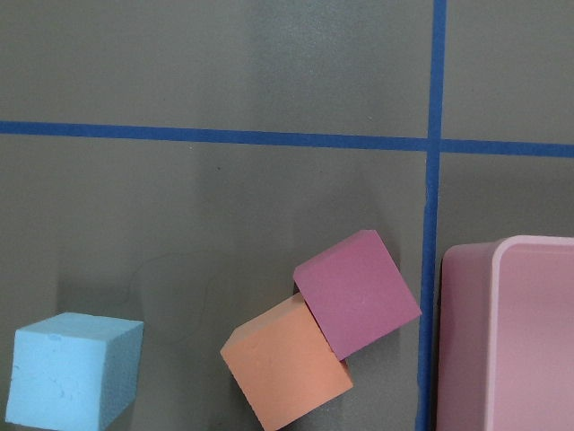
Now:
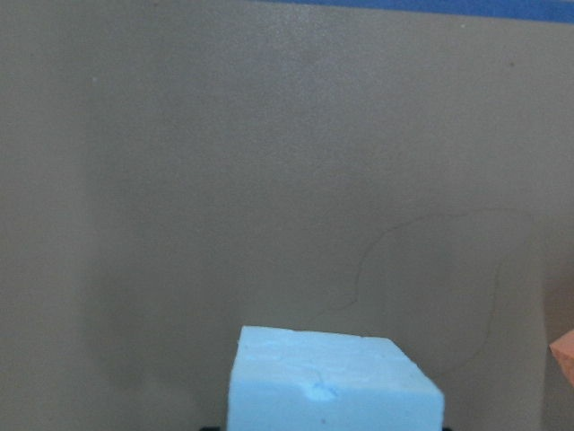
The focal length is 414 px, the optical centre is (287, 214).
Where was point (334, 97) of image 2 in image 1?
[118, 188]
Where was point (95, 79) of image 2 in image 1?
out of view
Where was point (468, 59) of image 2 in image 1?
[193, 166]
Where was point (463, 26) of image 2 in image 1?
[191, 147]
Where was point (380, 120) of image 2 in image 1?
[143, 201]
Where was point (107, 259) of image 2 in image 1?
out of view
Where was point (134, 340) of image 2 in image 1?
[11, 317]
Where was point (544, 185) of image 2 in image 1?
[235, 237]
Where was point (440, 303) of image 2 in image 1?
[173, 303]
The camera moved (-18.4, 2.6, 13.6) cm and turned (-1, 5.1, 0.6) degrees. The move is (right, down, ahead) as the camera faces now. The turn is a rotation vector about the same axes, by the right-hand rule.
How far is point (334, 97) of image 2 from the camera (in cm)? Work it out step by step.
Match in image 1: (118, 188)
Lens distortion: small
Corrected for the turn = (118, 188) rotated by (1, -5.1, -0.6) degrees = (73, 182)
Disparity in x = 73 - 334 = -261 px
Pixels from centre = 73 - 287 = -214 px
Depth = (focal length * move right - pixels from centre * move ahead) / disparity = (414 * (-18.4) - (-214) * 13.6) / (-261) = (-7617.6 - (-2910.4)) / (-261) = -4707.2 / (-261) = 18.0 cm
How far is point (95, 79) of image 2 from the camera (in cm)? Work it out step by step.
Match in image 1: out of view, so can't triangulate
Estimated depth ≈ 17.5 cm
